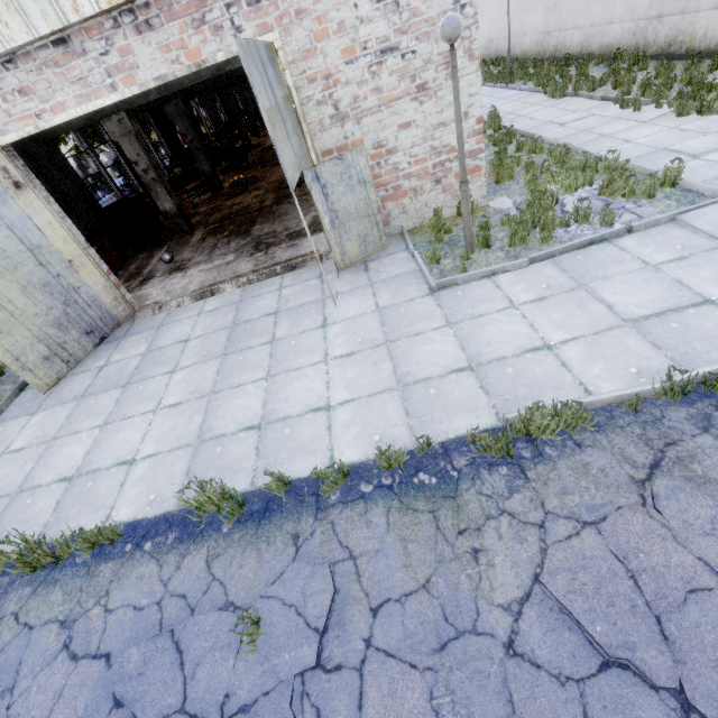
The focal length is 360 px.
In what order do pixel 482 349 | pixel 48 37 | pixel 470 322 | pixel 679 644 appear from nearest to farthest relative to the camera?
pixel 679 644
pixel 482 349
pixel 470 322
pixel 48 37

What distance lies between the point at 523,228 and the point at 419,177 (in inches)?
102

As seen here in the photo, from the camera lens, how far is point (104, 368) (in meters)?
7.62

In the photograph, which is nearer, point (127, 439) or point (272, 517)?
point (272, 517)

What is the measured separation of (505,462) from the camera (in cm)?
366

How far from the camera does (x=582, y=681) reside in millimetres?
2395

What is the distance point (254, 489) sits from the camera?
168 inches

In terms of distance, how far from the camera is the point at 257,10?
5988mm

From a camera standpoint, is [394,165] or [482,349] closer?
[482,349]

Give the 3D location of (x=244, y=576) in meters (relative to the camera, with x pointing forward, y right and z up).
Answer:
(3.54, -1.13, -2.14)

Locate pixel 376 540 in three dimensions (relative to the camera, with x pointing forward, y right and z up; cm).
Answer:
(344, 17, -174)

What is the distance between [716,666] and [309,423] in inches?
158

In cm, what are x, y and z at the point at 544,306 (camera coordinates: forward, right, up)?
(523, 270, 76)

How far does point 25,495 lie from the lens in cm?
533

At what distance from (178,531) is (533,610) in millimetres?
3675

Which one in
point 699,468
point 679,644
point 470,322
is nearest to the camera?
point 679,644

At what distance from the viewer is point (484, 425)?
404cm

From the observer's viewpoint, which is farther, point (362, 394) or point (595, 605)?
point (362, 394)

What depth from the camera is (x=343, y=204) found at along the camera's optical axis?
6.87 m

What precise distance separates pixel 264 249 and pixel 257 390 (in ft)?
18.9

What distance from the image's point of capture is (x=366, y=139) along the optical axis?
7324 mm

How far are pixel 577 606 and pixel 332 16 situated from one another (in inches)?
341

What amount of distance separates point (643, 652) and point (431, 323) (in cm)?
420
